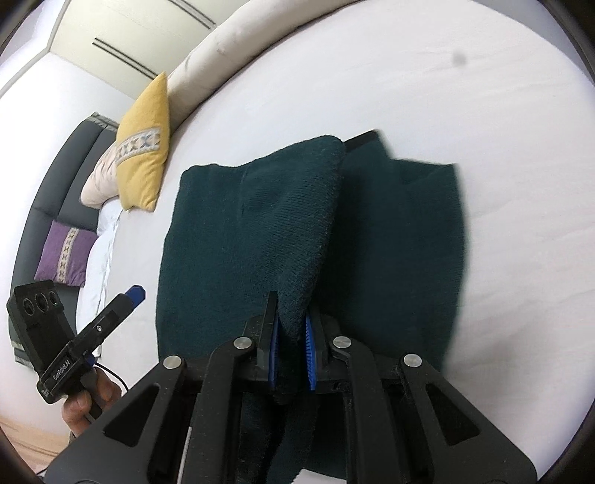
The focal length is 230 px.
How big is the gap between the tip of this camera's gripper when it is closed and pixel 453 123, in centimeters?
19.1

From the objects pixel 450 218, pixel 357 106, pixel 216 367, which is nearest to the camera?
pixel 216 367

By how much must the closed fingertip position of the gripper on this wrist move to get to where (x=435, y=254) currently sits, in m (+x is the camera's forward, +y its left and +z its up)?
(0.008, -0.098, 0.029)

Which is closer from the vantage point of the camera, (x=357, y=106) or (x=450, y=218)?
(x=450, y=218)

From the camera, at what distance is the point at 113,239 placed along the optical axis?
2.996 feet

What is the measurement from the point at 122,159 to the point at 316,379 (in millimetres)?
813

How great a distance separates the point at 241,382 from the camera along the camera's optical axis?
2.76 inches

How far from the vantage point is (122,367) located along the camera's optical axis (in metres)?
0.460

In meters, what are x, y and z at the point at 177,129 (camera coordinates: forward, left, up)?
(0.669, 0.403, 0.401)

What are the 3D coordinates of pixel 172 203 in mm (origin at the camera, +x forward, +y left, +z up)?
(474, 274, 92)

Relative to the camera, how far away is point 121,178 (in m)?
0.594

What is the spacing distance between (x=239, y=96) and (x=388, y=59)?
348 mm

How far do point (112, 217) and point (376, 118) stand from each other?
1.294 m

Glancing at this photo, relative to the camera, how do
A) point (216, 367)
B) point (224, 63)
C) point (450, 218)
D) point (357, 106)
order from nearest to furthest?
1. point (216, 367)
2. point (450, 218)
3. point (357, 106)
4. point (224, 63)

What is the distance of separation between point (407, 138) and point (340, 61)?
7.99 inches

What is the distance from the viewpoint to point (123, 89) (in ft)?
5.044

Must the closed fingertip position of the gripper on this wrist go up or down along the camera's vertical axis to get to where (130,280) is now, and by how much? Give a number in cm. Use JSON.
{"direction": "down", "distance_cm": 7.1}

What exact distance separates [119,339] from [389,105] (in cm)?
82.0

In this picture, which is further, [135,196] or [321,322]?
[135,196]

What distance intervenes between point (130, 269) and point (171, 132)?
1.595 ft

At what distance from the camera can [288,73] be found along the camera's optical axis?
0.337m

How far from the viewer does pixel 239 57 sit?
1.429ft

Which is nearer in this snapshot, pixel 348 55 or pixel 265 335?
pixel 265 335

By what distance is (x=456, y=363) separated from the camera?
0.104 meters

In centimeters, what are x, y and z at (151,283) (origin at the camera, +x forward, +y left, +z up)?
(42.7, 30.3, -8.6)

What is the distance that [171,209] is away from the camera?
0.471 m

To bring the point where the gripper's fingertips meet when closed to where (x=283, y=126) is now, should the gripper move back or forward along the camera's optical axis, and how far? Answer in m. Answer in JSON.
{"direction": "forward", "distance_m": 0.157}
